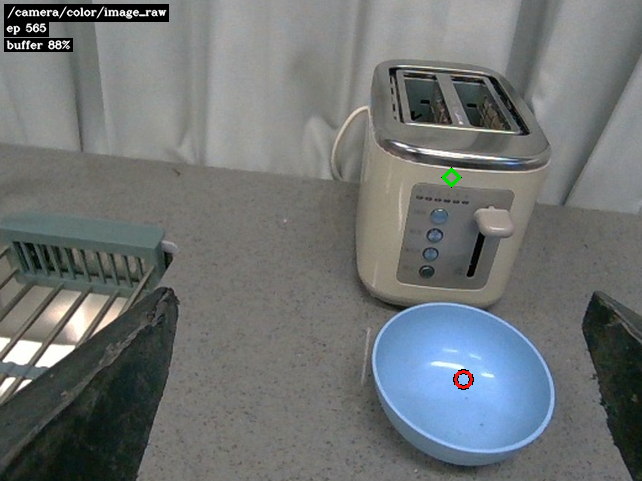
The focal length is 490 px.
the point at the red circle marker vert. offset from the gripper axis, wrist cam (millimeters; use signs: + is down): 264
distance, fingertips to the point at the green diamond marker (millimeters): 311
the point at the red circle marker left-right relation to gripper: right
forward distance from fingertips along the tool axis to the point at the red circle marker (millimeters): 215
